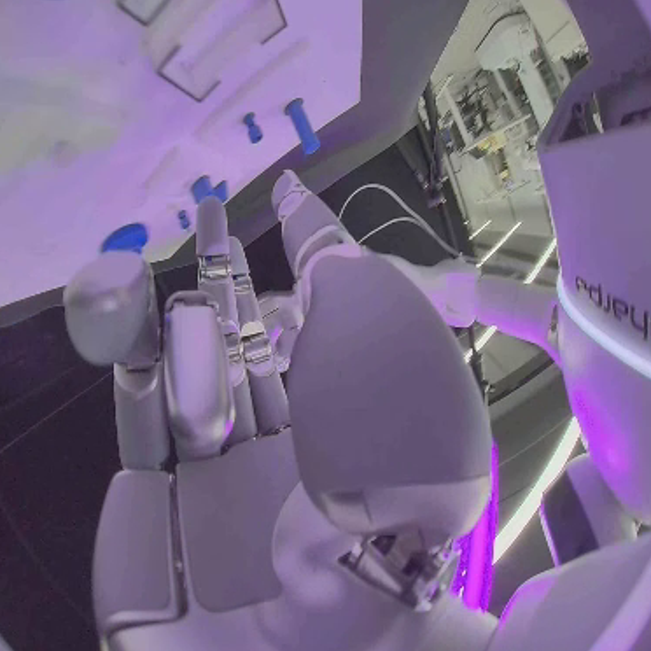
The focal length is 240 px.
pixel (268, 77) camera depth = 14.0 cm
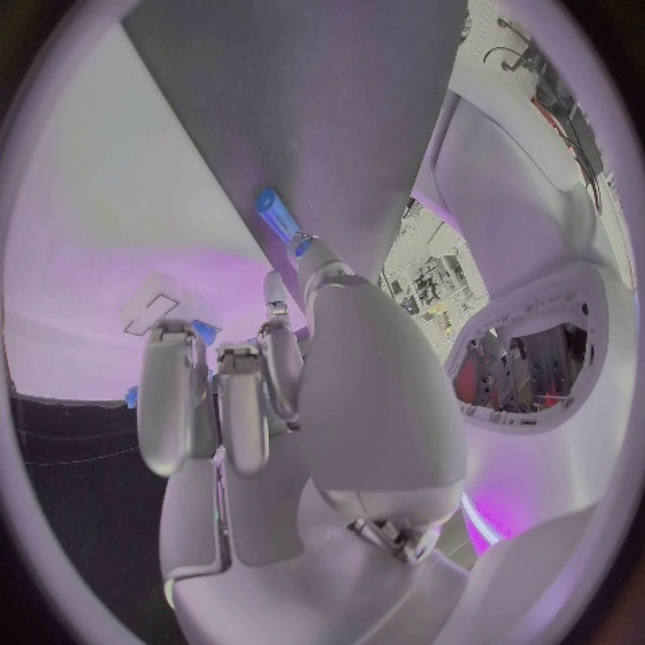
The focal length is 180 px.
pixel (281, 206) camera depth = 10.0 cm
